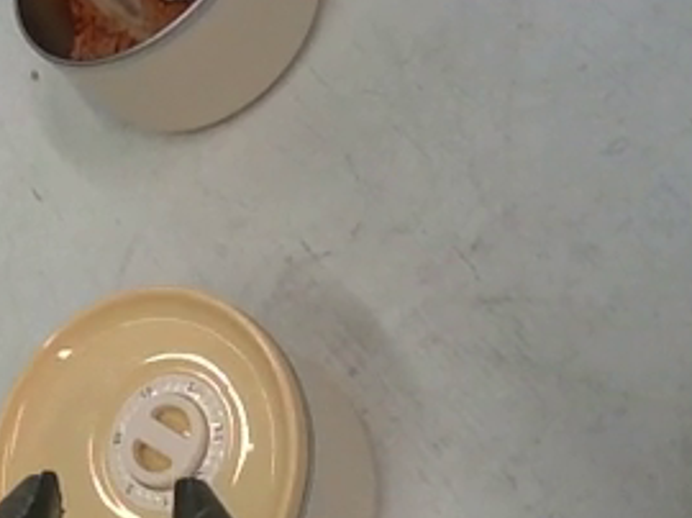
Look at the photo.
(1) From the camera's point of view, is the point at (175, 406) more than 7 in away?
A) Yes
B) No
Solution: A)
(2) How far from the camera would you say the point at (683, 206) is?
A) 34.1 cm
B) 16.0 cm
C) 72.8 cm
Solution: A)
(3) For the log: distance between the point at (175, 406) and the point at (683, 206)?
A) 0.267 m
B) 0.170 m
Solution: B)
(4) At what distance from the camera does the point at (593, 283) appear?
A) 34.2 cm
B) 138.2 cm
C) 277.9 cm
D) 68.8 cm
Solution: A)
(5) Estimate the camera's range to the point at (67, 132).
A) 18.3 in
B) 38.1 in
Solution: A)
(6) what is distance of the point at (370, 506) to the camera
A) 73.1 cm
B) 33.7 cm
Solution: B)
